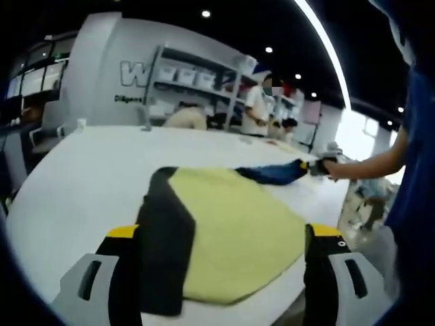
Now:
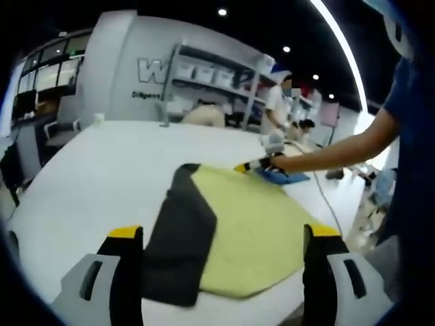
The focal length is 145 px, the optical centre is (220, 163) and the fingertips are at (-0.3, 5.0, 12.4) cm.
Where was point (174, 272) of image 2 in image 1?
[156, 280]
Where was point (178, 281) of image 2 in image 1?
[160, 289]
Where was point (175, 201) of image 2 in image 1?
[152, 206]
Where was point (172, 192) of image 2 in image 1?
[149, 197]
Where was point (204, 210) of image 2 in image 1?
[182, 214]
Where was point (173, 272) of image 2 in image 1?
[155, 279]
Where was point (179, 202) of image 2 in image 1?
[156, 206]
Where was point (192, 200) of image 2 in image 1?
[169, 204]
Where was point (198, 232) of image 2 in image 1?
[177, 237]
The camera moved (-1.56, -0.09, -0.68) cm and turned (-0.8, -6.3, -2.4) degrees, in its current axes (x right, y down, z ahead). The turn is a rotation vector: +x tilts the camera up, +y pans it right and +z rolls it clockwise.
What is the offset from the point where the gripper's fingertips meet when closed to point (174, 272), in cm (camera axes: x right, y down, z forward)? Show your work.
Same point in image 1: (156, 280)
Lens distortion: too large to triangulate
Depth by eye ≈ 15.8 cm
Right of the camera ≈ -6.8 cm
Down from the camera ≈ 15.9 cm
From the fingertips = (right, down, depth) - fingertips = (-6.8, 15.9, 15.8) - (-0.3, 5.0, 12.4) = (-6.5, 10.9, 3.4) cm
Would closing now pinch that exact spot? no
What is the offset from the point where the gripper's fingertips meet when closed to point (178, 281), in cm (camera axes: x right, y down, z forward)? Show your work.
Same point in image 1: (160, 289)
Lens distortion: too large to triangulate
Depth by eye ≈ 14.7 cm
Right of the camera ≈ -6.0 cm
Down from the camera ≈ 16.7 cm
From the fingertips = (right, down, depth) - fingertips = (-6.0, 16.7, 14.7) - (-0.3, 5.0, 12.4) = (-5.7, 11.7, 2.3) cm
Would closing now pinch that exact spot? no
